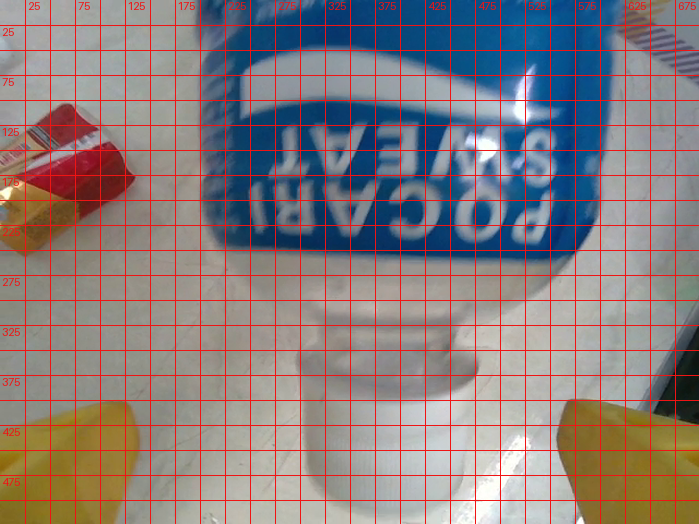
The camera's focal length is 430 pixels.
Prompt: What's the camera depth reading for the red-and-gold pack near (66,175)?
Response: The depth of the red-and-gold pack near (66,175) is 26.6 cm.

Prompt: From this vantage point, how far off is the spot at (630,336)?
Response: The spot at (630,336) is at a depth of 32.2 cm.

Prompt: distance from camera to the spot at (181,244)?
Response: The range from the camera to the spot at (181,244) is 31.1 cm.

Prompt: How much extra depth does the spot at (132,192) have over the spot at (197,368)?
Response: The range offset of the spot at (132,192) beyond the spot at (197,368) is 4.5 cm.

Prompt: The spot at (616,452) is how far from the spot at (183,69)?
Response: A string stretched from the spot at (183,69) to the spot at (616,452) would measure 40.9 cm.

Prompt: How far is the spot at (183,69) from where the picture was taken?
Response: The scene depth at the spot at (183,69) is 37.5 cm.

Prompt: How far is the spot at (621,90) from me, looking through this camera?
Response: The picture puts the spot at (621,90) at a depth of 42.9 cm.

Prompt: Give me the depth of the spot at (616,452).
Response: The spot at (616,452) is at a depth of 7.5 cm.

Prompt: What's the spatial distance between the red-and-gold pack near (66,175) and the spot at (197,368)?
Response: The red-and-gold pack near (66,175) and the spot at (197,368) sit about 14.7 cm from each other.

